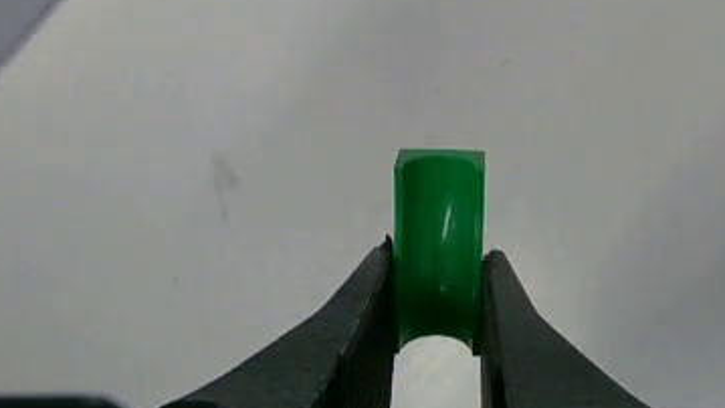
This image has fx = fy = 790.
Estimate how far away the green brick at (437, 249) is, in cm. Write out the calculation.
True size ≈ 1.6 cm
Edge pixels: (392, 248), (481, 250)
Size in the image = √((481 - 392)² + (250 - 248)²) = 89 px
Depth = focal length × true size / size in the image = 790 × 1.6 / 89 = 14.2 cm
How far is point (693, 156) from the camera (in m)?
0.456
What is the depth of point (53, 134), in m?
0.514
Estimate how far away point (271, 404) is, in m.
0.077
